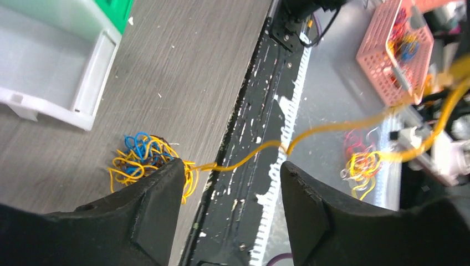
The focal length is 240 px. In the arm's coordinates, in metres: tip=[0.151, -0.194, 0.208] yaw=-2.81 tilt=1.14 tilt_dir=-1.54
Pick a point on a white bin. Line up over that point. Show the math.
White bin: at (61, 36)
Spot straight below the gripper: (150, 170)
Gap right in the image ≈ -0.113 m
Gap up in the image ≈ 0.150 m
Image right, in the arm's axes = (cos(yaw), sin(yaw)) = (cos(-2.81), sin(-2.81)) = (-0.946, -0.326)
Image up, in the arm's axes = (-sin(yaw), cos(yaw)) = (0.326, -0.946)
Move = gap right × image right + gap up × image up = -0.113 × (-0.946, -0.326) + 0.150 × (0.326, -0.946) = (0.156, -0.105) m
Goal = tip + move = (0.151, -0.194) + (0.156, -0.105) = (0.307, -0.299) m
Length of the move = √(0.156² + (-0.105)²) = 0.188 m
Already lined up (within 0.02 m)? 0.188 ≥ 0.02, so no
